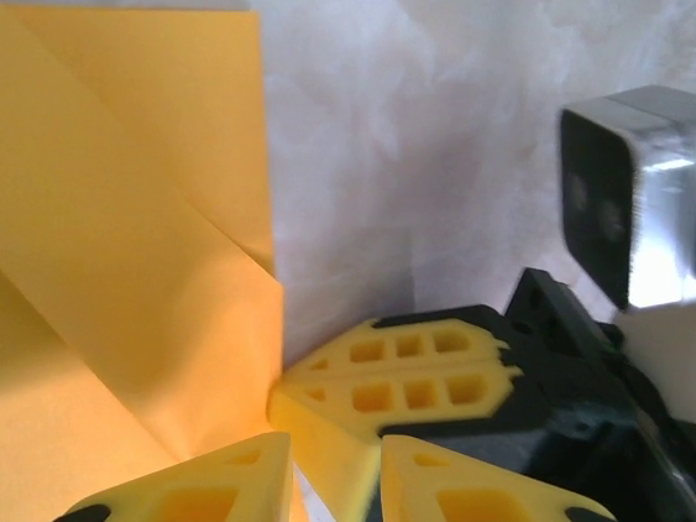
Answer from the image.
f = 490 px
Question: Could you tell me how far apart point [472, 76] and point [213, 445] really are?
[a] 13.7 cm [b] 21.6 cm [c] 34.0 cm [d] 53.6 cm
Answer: [a]

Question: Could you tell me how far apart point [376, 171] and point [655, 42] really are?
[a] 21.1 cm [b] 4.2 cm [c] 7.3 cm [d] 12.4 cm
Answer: [a]

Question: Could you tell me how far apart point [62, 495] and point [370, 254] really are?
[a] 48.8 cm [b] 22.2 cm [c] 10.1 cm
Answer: [c]

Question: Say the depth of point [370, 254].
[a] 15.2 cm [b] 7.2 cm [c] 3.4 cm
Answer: [a]

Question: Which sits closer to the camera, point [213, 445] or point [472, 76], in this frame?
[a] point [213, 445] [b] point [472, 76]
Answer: [a]

